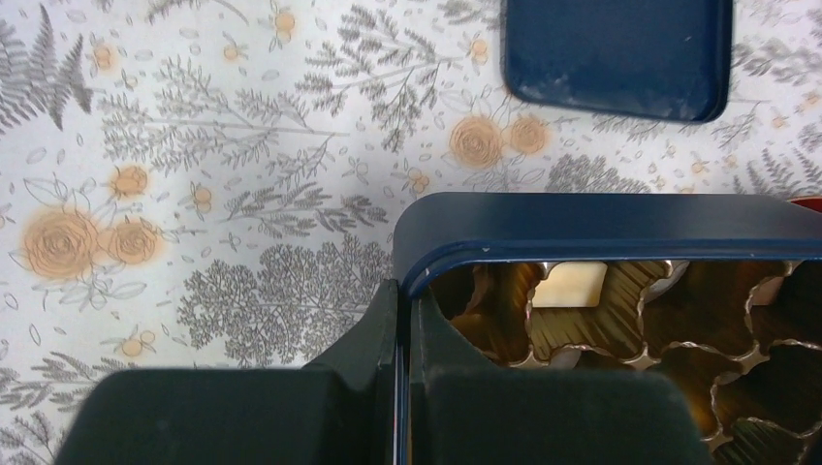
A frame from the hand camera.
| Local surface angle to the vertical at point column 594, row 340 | 34 deg |
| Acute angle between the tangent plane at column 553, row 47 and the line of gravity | 89 deg |
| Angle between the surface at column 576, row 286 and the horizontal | 23 deg |
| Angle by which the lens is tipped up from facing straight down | 9 deg |
